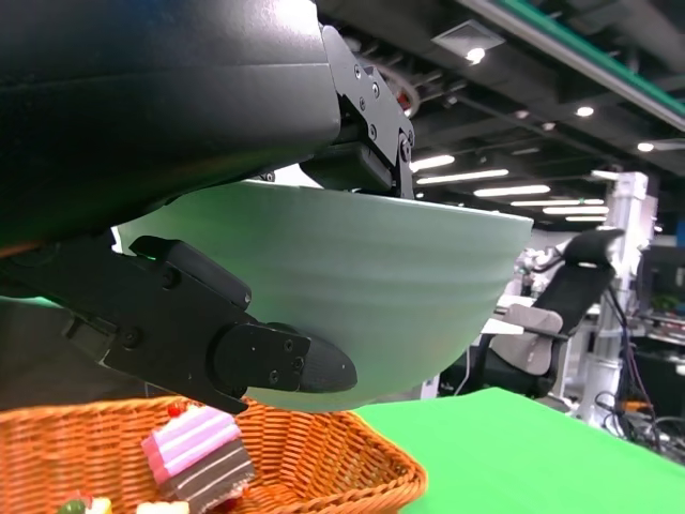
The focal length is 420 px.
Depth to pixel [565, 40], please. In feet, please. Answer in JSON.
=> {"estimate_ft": 11.3}
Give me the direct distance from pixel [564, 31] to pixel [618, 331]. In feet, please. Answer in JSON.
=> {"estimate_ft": 8.3}
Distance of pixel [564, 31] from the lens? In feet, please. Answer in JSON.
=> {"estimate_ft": 11.2}
